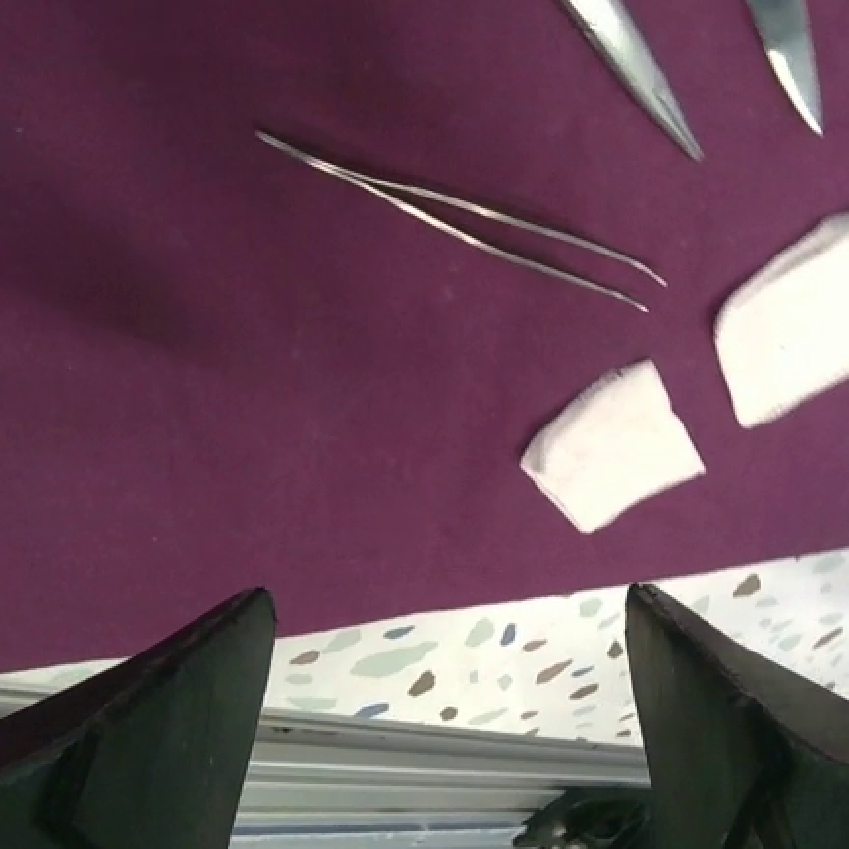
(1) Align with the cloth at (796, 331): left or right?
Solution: I'm going with right.
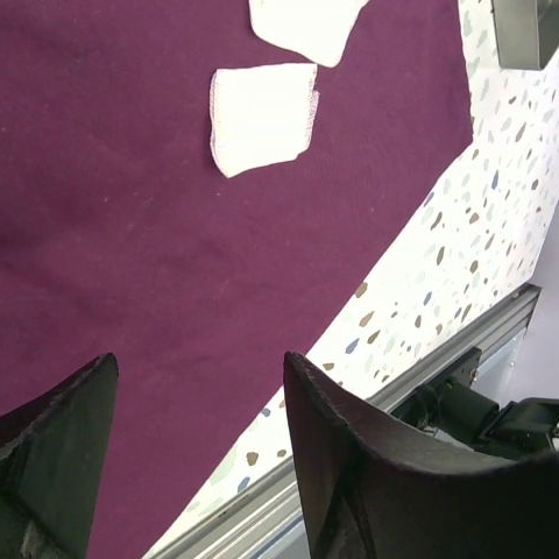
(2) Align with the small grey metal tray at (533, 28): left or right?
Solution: I'm going with right.
